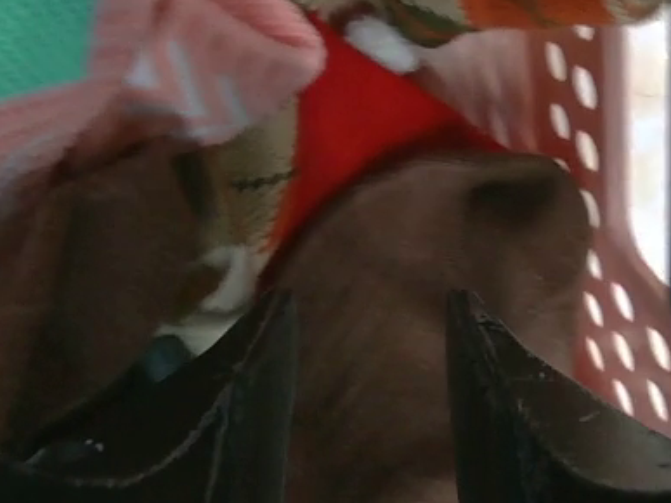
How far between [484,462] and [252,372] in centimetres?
3.2

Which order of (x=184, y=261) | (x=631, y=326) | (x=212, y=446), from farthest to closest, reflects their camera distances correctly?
(x=631, y=326), (x=184, y=261), (x=212, y=446)

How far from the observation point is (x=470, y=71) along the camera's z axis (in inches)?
7.07

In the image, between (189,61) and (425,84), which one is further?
(425,84)

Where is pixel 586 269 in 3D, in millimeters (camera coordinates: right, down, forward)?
(56, 4, 163)

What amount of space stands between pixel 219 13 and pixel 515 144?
108 mm

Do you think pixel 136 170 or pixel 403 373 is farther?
pixel 403 373

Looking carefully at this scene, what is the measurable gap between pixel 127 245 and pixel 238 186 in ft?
0.17

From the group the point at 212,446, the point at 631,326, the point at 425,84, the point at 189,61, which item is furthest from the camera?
the point at 425,84

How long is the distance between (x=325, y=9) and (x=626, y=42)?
0.06m

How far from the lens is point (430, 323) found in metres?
0.18

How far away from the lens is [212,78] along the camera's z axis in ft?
0.34

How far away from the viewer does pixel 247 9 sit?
103mm

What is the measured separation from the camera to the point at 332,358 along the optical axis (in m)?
0.18

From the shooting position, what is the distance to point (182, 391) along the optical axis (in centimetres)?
9.5

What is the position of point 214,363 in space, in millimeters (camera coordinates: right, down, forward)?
(-16, 15, 104)

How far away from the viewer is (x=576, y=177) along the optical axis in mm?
165

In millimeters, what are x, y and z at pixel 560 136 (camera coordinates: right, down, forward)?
(52, -26, 168)

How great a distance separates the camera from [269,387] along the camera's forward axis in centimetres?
10.9

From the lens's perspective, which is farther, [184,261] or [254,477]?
[184,261]

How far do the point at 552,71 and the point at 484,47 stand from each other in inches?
0.81

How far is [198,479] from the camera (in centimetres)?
6.7
